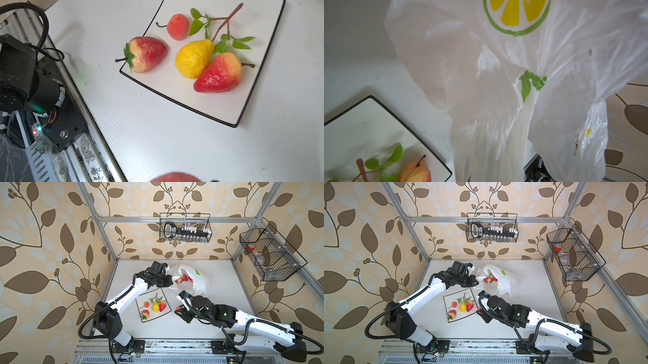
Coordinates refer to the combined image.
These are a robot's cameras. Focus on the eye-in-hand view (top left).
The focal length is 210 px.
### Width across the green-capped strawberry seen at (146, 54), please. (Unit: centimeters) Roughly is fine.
Somewhere near 7 centimeters.

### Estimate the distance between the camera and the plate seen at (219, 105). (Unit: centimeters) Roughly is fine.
Approximately 32 centimeters.

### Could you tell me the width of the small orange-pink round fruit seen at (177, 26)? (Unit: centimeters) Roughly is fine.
Close to 4 centimeters.

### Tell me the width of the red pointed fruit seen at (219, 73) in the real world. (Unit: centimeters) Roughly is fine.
6 centimeters

